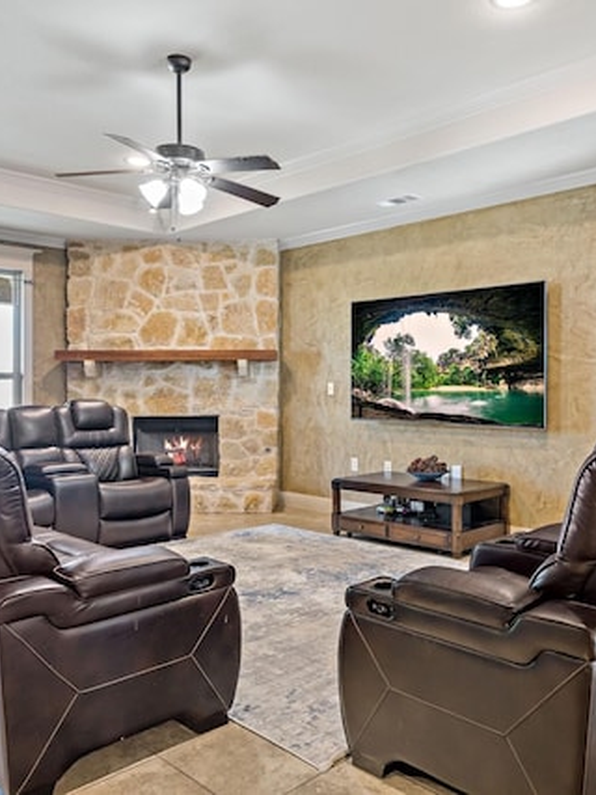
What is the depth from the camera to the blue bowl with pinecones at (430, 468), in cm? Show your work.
Opposite edges: (407, 472), (447, 465)
True size across the line of sight ≈ 32.5 cm
Size in pixels = sqrt((447 - 407)^2 + (472 - 465)^2) = 41 px
Focal length ≈ 690 px
Distance = focal length * true size / size in pixels = 690 * 32.5 / 41 = 547.0 cm
